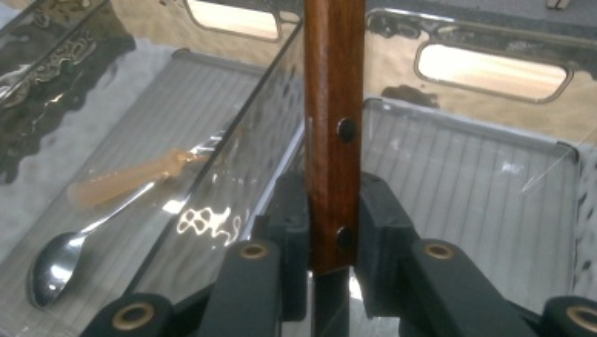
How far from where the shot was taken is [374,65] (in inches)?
9.44

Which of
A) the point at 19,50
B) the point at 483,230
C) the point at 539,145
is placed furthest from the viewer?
the point at 19,50

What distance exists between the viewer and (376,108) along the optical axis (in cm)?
25.8

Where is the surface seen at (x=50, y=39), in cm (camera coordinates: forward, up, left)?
(26.3, 10.2, 19.6)

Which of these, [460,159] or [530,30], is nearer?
[530,30]

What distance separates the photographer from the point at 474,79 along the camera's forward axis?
8.42 inches

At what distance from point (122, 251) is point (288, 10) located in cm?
19.9

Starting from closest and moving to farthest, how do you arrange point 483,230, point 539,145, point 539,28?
1. point 539,28
2. point 483,230
3. point 539,145

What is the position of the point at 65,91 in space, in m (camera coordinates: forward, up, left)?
(0.237, 0.055, 0.166)

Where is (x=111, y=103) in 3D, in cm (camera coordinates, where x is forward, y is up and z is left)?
(27.3, 5.3, 15.3)

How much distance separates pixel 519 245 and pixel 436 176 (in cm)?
6.2

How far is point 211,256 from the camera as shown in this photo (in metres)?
0.186

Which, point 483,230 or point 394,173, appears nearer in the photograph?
point 483,230

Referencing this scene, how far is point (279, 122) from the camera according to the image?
0.723 feet

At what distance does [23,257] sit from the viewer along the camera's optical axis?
0.227 m

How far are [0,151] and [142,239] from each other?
10.3 cm

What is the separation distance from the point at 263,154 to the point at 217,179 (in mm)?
49

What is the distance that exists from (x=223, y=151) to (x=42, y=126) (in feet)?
0.503

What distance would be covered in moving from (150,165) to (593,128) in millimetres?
284

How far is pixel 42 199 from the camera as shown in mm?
241

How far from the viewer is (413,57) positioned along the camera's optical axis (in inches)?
8.68

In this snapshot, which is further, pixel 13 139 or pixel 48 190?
pixel 48 190

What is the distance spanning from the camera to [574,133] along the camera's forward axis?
0.213 meters
